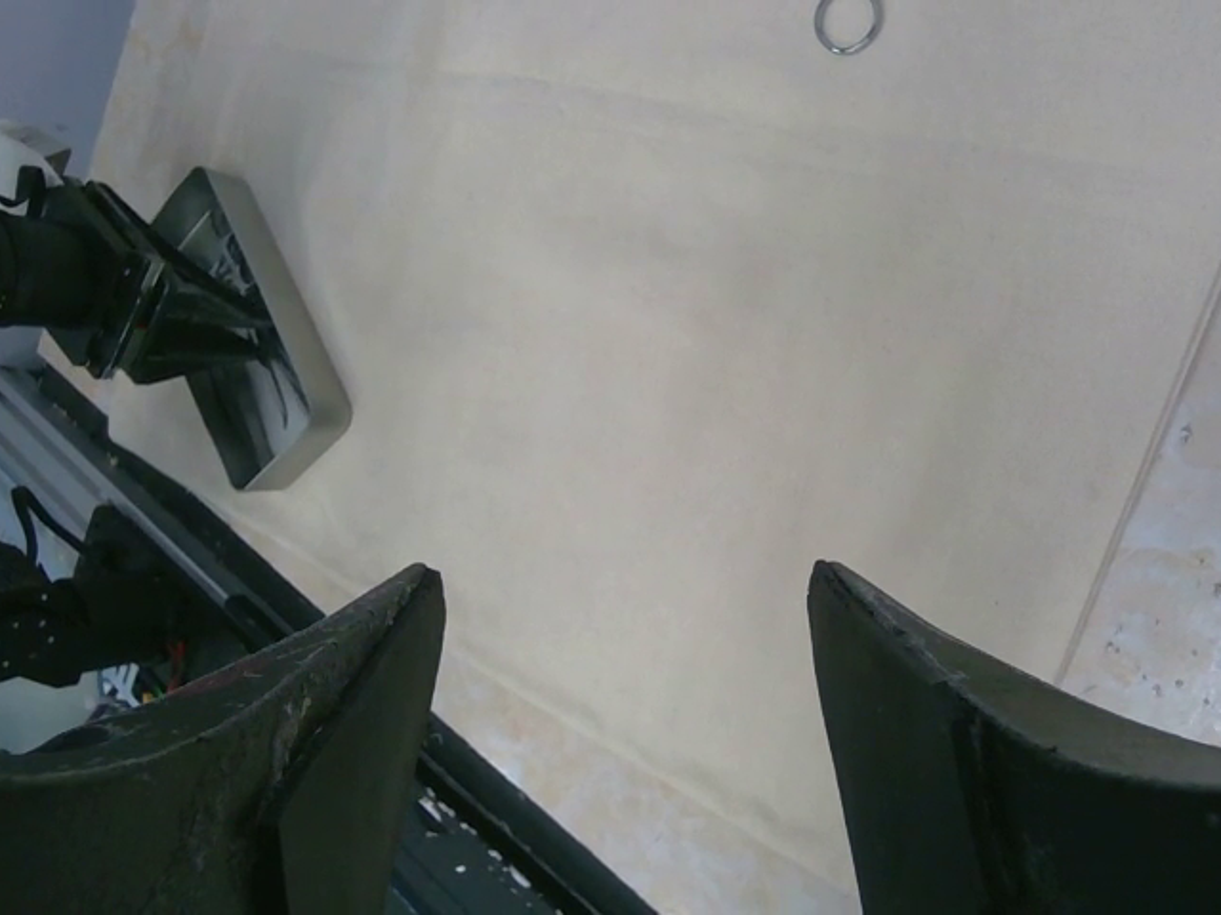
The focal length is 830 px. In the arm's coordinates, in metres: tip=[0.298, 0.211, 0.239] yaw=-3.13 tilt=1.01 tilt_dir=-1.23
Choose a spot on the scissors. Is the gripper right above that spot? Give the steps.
Scissors: at (840, 48)
Where the gripper would land: (876, 543)
Error right in the image ~ -0.010 m
Error up in the image ~ 0.212 m
Image right, in the arm's axes = (cos(yaw), sin(yaw)) = (cos(-3.13), sin(-3.13)) = (-1.000, -0.012)
Image up, in the arm's axes = (-sin(yaw), cos(yaw)) = (0.012, -1.000)
Move = error right * image right + error up * image up = -0.010 * (-1.000, -0.012) + 0.212 * (0.012, -1.000) = (0.013, -0.212) m
Goal = tip + move = (0.298, 0.211) + (0.013, -0.212) = (0.311, -0.001) m
Length of the move = sqrt(0.013**2 + (-0.212)**2) = 0.212 m
Lined up (within 0.02 m)? 0.212 >= 0.02, so no
